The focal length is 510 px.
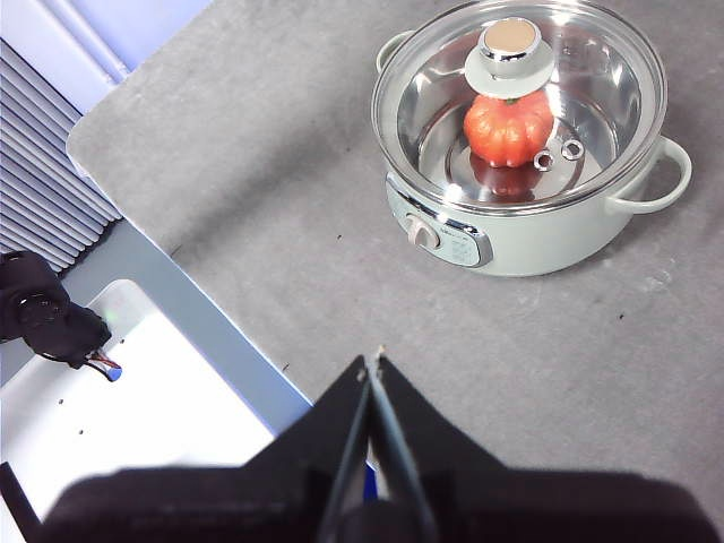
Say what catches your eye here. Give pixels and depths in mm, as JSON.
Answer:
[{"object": "orange pumpkin", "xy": [509, 127], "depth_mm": 459}, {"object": "pot", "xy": [509, 242], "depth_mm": 426}, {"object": "lid", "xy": [588, 68], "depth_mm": 469}]

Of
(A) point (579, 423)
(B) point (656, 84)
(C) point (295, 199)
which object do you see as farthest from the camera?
(C) point (295, 199)

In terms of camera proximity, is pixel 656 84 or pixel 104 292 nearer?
pixel 656 84

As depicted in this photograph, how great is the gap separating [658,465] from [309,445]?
43.2 centimetres

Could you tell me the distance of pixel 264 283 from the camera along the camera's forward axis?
58.0 cm

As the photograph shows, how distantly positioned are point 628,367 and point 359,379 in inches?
16.39

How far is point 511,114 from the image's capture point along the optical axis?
0.456 meters

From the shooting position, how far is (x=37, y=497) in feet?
1.744

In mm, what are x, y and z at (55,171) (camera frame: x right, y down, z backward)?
(-862, -270, -1403)

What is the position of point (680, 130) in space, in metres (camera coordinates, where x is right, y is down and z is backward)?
(0.324, -0.146, -0.537)

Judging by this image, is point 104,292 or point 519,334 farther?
point 104,292

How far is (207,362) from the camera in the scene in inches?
21.78

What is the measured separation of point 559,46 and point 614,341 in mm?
274

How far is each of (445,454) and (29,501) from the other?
2.027ft

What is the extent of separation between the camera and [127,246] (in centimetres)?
161.4

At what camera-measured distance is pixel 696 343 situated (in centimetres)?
44.8

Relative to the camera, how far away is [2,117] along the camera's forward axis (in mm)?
1222

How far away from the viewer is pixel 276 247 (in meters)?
0.598
